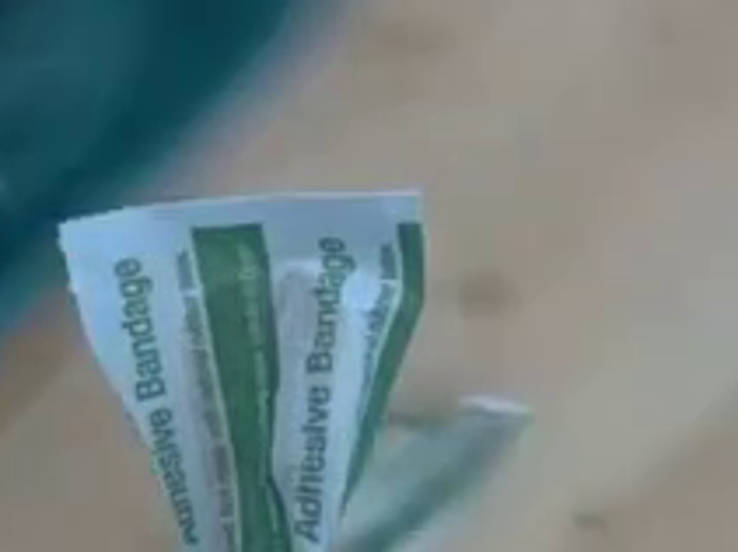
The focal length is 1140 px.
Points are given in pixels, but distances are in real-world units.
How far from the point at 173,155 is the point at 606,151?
0.089 metres

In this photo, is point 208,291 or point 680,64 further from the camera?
point 680,64

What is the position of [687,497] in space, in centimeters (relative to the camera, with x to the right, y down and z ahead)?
(6.4, 4.6, 24.0)

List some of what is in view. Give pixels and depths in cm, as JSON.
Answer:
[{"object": "pale-green bandage strip", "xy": [250, 379], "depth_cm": 10.8}]

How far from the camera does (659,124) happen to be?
0.250 m

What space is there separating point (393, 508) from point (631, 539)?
51 mm

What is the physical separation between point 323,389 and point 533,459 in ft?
0.425

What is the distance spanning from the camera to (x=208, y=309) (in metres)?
0.109

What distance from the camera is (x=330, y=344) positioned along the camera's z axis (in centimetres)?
11.0

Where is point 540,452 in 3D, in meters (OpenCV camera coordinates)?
(0.033, 0.036, 0.231)

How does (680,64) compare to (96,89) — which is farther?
(680,64)

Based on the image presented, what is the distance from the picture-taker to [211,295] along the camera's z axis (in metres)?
0.110

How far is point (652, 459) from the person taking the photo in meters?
0.238

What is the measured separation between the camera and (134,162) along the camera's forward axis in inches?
8.32

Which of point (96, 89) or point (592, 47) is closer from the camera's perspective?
point (96, 89)

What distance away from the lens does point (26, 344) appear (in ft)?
0.666

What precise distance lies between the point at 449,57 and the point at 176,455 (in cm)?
14.8

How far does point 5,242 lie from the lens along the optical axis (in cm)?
20.2
